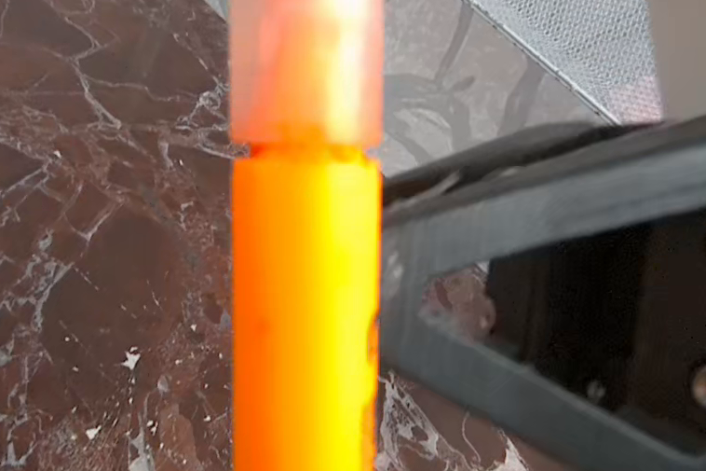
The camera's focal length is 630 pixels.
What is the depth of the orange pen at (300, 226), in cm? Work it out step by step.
Actual size ≈ 1.3 cm
Edges: (234, 226), (379, 227)
Apparent size = √((379 - 234)² + (227 - 226)²) = 145 px
Depth = focal length · actual size / apparent size = 630 · 1.3 / 145 = 5.6 cm
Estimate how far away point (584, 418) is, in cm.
9.7
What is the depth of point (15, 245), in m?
0.380
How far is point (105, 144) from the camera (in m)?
0.486
